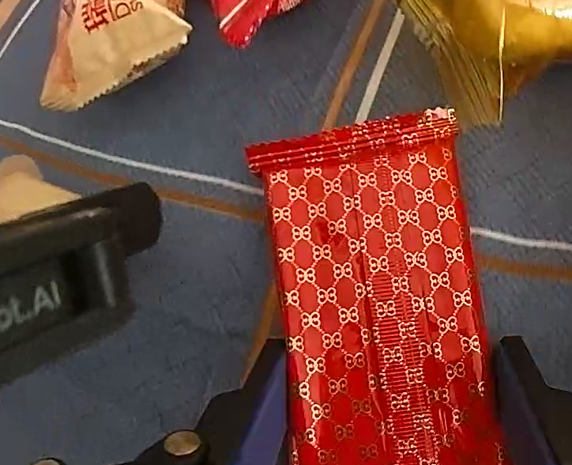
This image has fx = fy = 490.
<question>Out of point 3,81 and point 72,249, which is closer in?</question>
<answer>Point 72,249.</answer>
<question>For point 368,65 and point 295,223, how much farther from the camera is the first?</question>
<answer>25 mm.</answer>
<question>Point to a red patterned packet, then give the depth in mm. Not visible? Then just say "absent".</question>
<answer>388,298, 114 mm</answer>
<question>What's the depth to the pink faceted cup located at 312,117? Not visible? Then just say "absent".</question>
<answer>absent</answer>
